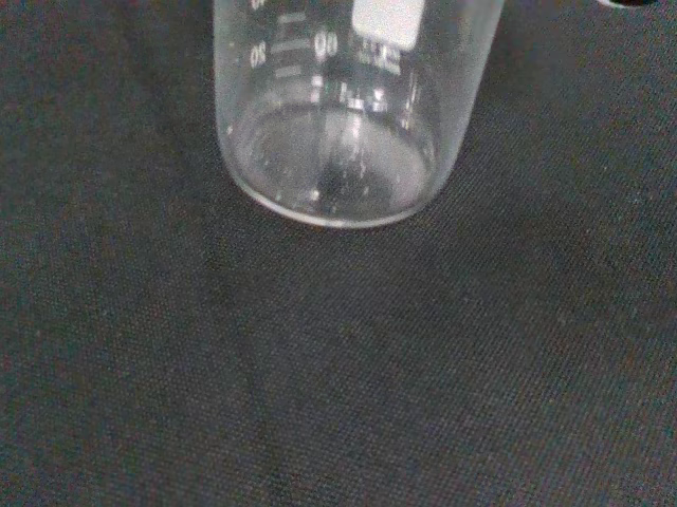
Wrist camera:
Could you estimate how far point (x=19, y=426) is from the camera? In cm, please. 11.2
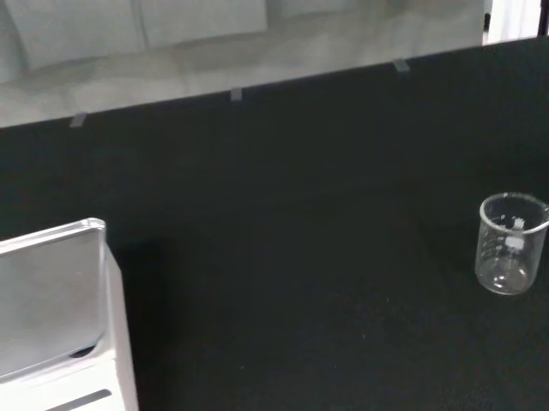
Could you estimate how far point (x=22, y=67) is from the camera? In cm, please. 106.3
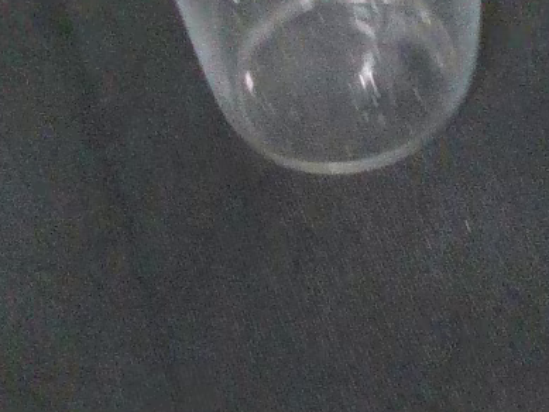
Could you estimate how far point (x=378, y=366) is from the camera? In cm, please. 13.8
